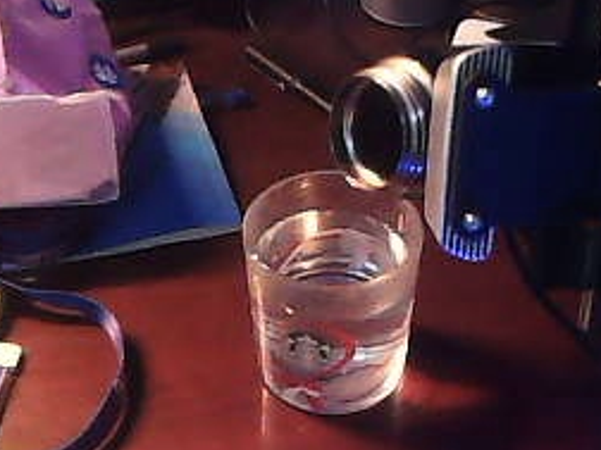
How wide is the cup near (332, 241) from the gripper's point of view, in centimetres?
7.1 centimetres.
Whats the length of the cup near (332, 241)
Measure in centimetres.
11.2 centimetres.
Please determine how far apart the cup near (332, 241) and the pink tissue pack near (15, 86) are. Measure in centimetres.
18.2 centimetres.
